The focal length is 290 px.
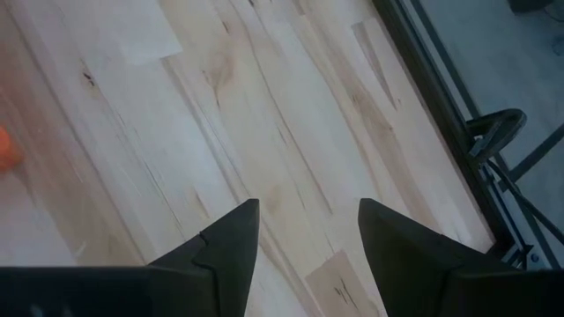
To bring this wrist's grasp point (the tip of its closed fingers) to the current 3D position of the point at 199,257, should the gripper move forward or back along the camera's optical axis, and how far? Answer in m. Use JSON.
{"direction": "back", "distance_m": 0.048}

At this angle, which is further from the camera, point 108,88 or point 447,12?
point 447,12

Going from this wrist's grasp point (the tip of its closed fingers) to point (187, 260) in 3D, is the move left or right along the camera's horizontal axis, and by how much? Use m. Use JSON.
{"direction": "left", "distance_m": 0.031}

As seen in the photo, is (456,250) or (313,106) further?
(313,106)

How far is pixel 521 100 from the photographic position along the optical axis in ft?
5.96

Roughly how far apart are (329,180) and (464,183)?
0.18 metres

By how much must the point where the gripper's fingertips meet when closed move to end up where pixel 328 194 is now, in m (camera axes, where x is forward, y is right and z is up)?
(0.153, 0.031, -0.013)

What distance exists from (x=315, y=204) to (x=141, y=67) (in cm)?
18.2

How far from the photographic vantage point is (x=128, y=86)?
216mm

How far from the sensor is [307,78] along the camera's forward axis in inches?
10.88

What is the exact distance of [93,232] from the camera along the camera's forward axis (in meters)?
0.19

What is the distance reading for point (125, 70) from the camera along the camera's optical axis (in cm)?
21.7

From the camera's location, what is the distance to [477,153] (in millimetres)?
310

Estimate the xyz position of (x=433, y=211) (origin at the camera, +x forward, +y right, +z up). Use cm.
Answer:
(30.5, 16.1, -5.6)

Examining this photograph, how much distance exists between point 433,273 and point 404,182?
0.830 ft

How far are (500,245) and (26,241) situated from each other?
43.5 cm

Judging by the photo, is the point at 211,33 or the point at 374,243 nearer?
the point at 374,243

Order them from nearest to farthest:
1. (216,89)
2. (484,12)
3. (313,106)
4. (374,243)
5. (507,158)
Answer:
1. (374,243)
2. (216,89)
3. (313,106)
4. (507,158)
5. (484,12)

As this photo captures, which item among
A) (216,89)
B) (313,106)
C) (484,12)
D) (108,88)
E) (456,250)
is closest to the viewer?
(456,250)

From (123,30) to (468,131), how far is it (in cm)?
35.6

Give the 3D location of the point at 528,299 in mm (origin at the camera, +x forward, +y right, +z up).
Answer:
(41, 35, -20)

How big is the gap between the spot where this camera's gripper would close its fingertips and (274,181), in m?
0.14

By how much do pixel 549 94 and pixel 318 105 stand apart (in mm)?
2484

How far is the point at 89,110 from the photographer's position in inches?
8.00

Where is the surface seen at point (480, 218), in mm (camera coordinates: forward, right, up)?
(329, 230, -69)

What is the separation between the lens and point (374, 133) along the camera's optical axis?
0.29 m

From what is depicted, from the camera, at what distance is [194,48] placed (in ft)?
0.79
